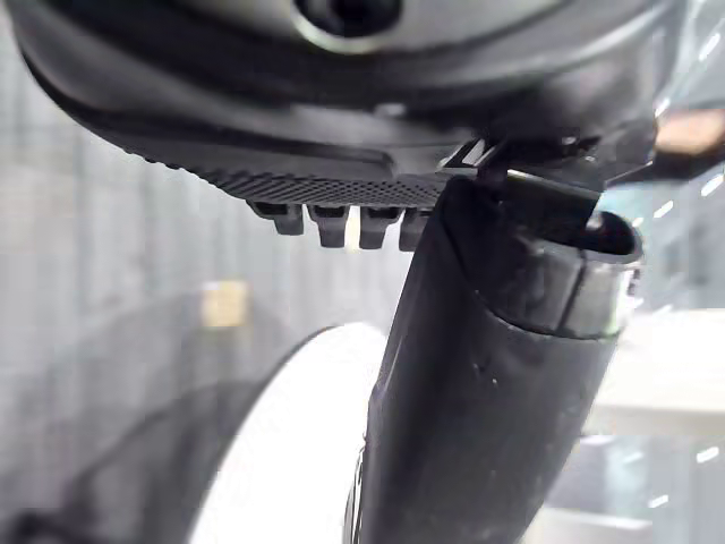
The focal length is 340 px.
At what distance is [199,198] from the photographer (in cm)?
84.1

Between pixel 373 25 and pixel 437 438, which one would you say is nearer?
pixel 373 25

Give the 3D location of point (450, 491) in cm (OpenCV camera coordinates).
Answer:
(1.4, 3.8, 6.4)

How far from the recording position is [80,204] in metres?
0.620

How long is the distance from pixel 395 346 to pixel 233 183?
5.1 cm

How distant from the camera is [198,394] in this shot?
82.7cm

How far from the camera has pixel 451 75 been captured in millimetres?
43

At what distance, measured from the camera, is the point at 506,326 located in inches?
2.01

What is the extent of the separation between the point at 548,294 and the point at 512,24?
0.034m

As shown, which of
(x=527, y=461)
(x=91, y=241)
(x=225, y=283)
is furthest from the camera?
(x=225, y=283)

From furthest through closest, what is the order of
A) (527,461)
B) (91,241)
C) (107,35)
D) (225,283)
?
(225,283) → (91,241) → (527,461) → (107,35)

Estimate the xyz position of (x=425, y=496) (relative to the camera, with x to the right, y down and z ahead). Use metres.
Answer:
(0.010, 0.040, 0.066)

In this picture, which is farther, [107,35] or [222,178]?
[222,178]

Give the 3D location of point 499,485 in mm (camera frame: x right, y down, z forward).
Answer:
(23, 36, 62)

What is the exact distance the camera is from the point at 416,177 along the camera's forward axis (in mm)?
67

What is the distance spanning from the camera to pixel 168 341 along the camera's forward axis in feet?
2.512

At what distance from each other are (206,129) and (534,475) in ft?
0.259

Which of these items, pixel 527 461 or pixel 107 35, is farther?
pixel 527 461

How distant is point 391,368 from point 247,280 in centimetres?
97.3

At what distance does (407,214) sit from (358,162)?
0.063 meters

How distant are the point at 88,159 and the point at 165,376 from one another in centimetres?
46.4

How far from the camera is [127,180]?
2.272ft

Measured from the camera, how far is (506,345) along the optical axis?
0.172 feet
